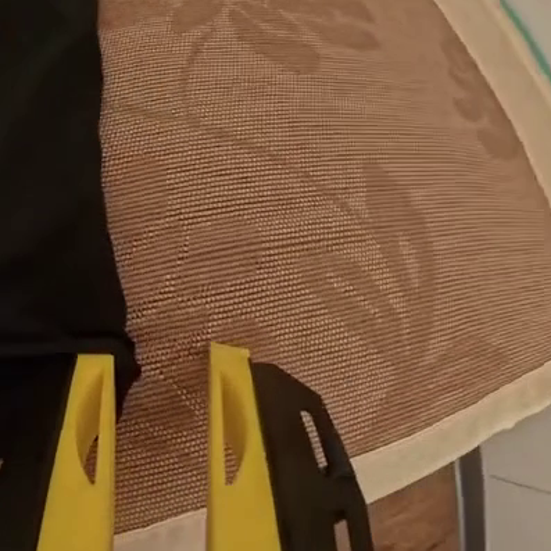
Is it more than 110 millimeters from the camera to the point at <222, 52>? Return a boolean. True
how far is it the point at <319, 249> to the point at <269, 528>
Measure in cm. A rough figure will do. 14 centimeters
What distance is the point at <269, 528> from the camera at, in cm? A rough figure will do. 6 centimeters
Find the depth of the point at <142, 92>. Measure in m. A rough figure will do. 0.18 meters
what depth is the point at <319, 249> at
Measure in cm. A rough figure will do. 19 centimeters
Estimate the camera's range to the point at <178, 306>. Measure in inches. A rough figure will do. 6 inches
